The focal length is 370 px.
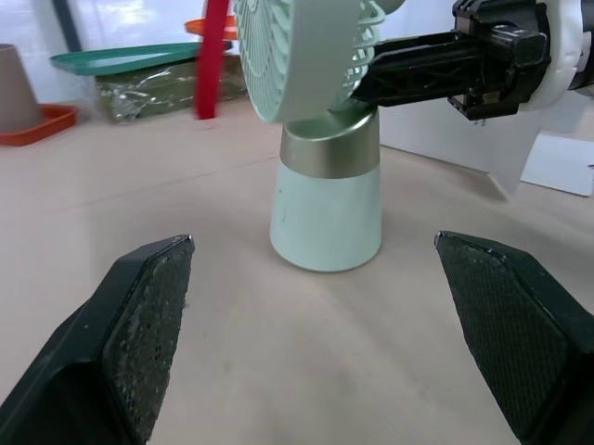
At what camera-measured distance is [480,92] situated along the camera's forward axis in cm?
19.6

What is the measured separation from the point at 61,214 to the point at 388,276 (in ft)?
0.851

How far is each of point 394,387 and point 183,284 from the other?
0.119 m

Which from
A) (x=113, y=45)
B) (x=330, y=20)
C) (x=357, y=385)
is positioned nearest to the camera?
(x=330, y=20)

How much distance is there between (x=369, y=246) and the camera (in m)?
0.240

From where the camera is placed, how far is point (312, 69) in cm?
13.7

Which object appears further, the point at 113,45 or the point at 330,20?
the point at 113,45

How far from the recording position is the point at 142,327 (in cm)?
6.7

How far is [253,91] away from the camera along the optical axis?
0.185 m

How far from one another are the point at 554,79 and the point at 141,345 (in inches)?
8.57

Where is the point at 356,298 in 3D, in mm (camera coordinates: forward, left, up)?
(213, -35, -45)

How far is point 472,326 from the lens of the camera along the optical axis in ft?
0.281

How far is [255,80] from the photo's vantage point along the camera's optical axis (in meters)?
0.177

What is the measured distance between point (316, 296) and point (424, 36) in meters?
0.157

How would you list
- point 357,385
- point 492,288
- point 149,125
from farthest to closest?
point 149,125 > point 357,385 > point 492,288

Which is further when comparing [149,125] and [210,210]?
[149,125]

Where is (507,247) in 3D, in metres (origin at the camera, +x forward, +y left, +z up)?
(0.079, -0.046, -0.006)

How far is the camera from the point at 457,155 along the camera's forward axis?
0.373 meters

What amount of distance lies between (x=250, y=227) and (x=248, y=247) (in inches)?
0.96

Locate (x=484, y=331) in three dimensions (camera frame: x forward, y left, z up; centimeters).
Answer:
(8.0, -4.2, -2.5)

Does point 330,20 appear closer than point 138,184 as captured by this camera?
Yes

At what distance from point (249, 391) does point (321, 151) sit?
12.6cm

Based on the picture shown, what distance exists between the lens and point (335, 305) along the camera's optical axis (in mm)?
208
